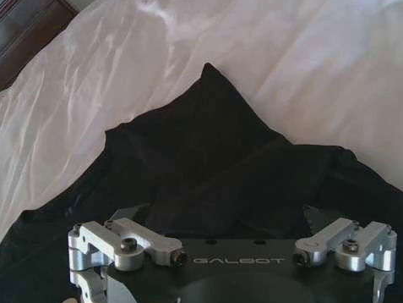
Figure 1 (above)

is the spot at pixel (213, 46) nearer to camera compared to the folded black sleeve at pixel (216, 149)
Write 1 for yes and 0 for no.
0
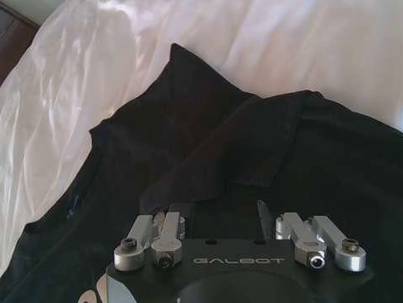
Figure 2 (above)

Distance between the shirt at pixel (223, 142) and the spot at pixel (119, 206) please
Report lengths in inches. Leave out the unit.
6.1
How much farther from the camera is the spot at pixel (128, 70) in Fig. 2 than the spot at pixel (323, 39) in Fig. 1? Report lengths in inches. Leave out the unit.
8.6
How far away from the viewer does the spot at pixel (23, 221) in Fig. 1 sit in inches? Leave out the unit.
17.7
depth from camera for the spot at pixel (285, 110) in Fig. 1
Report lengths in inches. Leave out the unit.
11.8
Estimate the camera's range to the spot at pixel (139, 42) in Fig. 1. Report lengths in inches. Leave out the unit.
25.6
